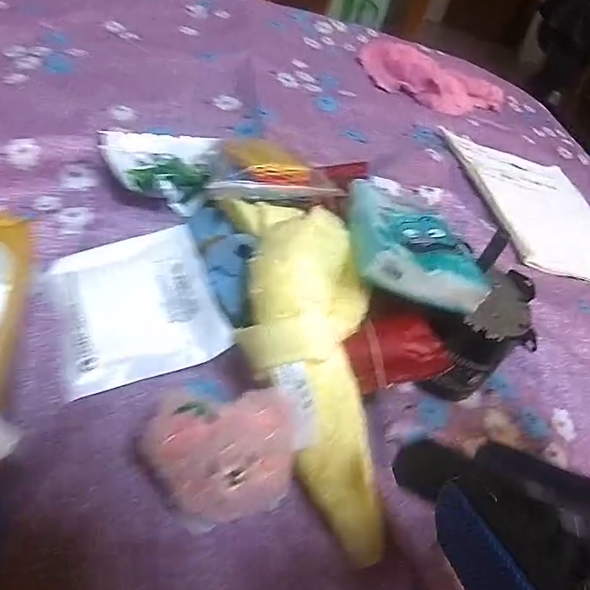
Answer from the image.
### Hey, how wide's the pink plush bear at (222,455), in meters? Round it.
About 0.06 m.

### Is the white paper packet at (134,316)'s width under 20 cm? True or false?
true

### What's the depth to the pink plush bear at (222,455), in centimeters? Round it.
18 cm or so.

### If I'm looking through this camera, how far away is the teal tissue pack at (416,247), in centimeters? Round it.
It's roughly 20 cm from the lens.

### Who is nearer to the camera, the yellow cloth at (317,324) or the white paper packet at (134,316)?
It looks like the yellow cloth is nearer.

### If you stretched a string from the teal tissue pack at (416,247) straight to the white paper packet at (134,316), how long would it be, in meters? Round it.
Looks like 0.13 m.

